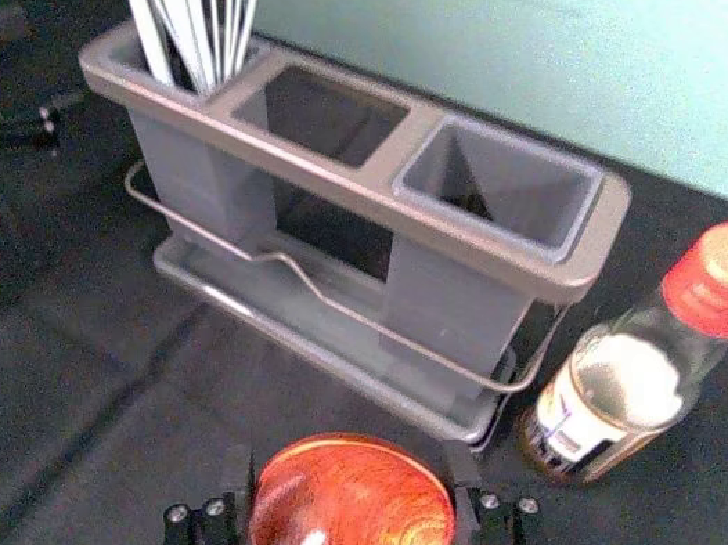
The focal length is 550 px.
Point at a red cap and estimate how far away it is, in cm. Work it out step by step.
Location: (709, 285)
Edges: (707, 230), (707, 335)
Size in the image = 335 − 230 = 105 px
Real size ≈ 3.5 cm
Depth = focal length × real size ÷ size in the image = 550 × 3.5 ÷ 105 = 18.3 cm
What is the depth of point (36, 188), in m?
0.422
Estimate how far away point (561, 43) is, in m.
0.685
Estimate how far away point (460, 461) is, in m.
0.150
